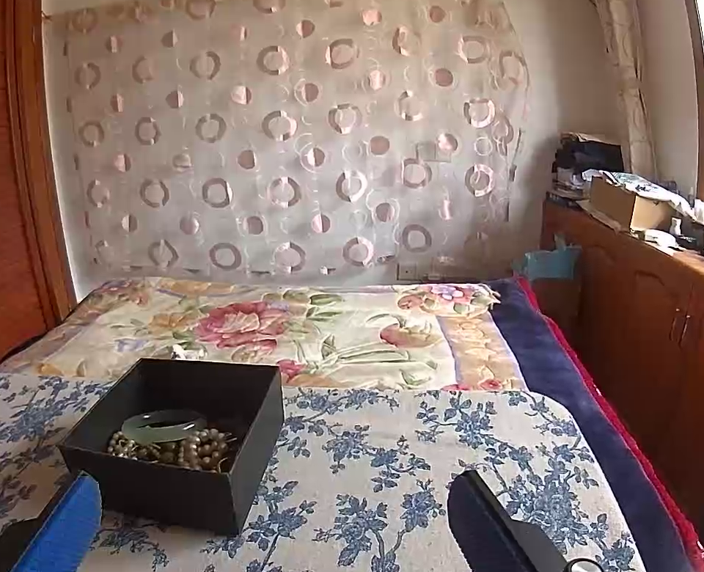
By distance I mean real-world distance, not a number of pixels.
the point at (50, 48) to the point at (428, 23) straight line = 1.90 meters
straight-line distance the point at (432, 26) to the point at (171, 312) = 1.72 meters
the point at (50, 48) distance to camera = 1.77 meters
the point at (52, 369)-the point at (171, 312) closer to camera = the point at (52, 369)
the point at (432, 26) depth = 1.86 meters
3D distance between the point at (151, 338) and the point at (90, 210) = 1.34 meters
